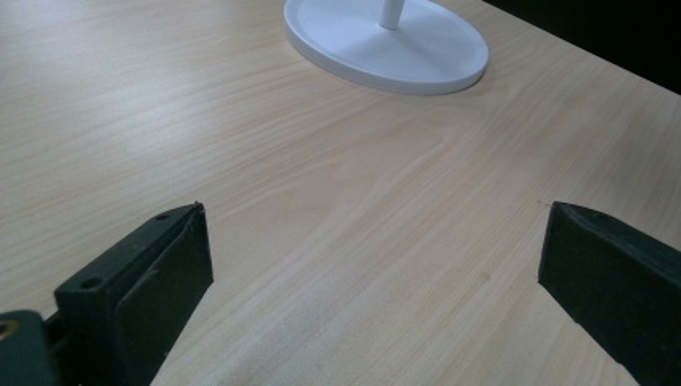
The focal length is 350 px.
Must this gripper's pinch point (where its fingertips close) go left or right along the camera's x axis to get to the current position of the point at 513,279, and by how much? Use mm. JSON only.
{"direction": "right", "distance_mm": 85}

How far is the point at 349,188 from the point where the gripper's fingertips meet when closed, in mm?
100

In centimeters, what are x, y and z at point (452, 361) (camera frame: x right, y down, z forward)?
(5.0, 7.5, 15.6)

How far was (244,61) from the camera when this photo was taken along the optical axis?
28.4 cm

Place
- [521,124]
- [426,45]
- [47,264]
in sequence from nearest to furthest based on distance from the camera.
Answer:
[47,264], [521,124], [426,45]

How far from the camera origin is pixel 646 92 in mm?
379

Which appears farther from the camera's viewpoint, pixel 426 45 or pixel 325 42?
pixel 426 45

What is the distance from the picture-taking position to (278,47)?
30.8cm

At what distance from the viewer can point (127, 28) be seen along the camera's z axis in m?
0.289

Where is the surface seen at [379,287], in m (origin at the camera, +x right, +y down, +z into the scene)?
(0.019, 0.047, 0.174)

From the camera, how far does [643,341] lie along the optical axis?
61 mm

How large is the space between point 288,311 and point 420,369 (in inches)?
2.49

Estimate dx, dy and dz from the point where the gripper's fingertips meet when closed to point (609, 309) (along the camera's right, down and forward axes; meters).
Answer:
(0.042, 0.015, -0.047)

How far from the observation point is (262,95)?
0.258 meters

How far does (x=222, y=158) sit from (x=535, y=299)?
19.4cm

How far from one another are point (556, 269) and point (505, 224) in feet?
0.479

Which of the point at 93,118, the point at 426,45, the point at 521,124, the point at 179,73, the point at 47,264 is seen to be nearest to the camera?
the point at 47,264

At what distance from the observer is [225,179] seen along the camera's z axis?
0.662ft

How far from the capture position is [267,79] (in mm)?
274

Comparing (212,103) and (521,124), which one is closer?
(212,103)

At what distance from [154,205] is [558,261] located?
0.181 metres

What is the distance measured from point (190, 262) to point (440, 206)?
168mm

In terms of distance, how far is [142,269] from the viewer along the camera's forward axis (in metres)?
0.064

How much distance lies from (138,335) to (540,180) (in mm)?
262

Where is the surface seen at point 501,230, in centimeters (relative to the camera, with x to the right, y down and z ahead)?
(9.8, 2.3, 21.2)

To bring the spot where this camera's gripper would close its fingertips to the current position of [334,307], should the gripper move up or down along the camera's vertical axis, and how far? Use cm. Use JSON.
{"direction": "down", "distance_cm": 4.6}

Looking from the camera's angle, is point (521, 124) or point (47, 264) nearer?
point (47, 264)
